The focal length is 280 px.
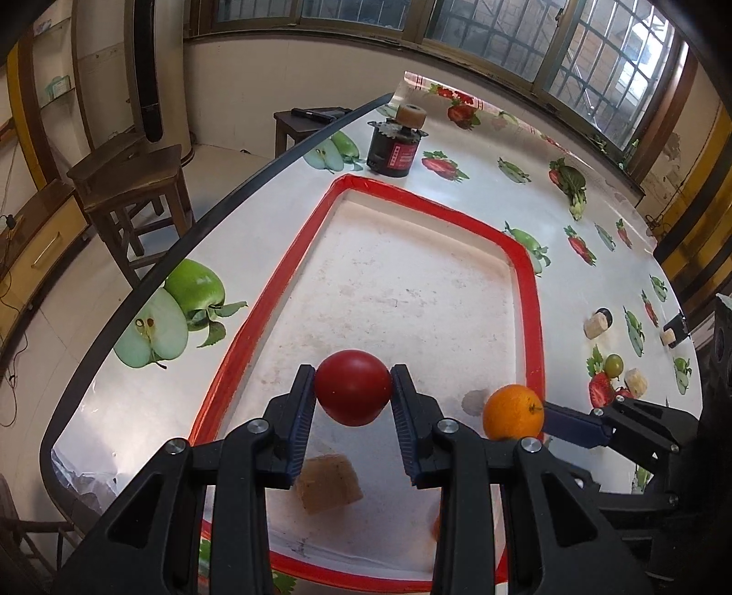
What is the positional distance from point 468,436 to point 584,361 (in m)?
0.267

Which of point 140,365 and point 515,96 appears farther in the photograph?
point 515,96

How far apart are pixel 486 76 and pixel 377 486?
1416 millimetres

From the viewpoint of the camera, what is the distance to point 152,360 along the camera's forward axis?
0.482ft

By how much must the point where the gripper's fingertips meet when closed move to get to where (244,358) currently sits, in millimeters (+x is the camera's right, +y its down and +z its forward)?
(-62, -1, 24)

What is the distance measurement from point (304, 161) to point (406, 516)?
32.6cm

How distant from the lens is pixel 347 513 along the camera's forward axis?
0.422 ft

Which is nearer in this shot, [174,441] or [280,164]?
[174,441]

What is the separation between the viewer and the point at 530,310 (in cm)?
21.7

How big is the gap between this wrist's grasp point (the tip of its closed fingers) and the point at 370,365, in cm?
2.3

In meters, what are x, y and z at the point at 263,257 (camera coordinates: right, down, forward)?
(-0.069, -0.033, 0.211)

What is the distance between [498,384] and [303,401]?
0.166m

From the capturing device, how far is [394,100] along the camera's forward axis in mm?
485

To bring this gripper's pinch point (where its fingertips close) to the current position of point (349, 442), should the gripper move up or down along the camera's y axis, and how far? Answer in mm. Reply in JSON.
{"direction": "down", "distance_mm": 50}

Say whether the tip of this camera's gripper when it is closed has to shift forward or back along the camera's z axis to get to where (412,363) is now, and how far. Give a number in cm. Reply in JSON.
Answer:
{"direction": "forward", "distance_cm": 6.0}

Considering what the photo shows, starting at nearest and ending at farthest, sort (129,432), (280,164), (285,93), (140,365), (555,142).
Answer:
(129,432) < (140,365) < (280,164) < (555,142) < (285,93)

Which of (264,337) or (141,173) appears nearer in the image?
(264,337)

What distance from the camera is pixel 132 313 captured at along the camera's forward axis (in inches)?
5.90

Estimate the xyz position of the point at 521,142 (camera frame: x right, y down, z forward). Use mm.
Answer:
(376, -350, 469)

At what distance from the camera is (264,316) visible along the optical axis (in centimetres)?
17.1

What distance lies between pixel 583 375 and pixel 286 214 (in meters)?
0.339

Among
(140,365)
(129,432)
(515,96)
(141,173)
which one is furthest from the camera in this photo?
(515,96)

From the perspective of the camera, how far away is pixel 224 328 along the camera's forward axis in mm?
178

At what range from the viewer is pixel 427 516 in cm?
13.3

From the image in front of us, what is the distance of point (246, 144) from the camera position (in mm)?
1566

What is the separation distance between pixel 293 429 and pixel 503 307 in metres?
0.226

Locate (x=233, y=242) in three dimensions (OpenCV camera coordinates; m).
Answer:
(-0.092, -0.045, 0.203)
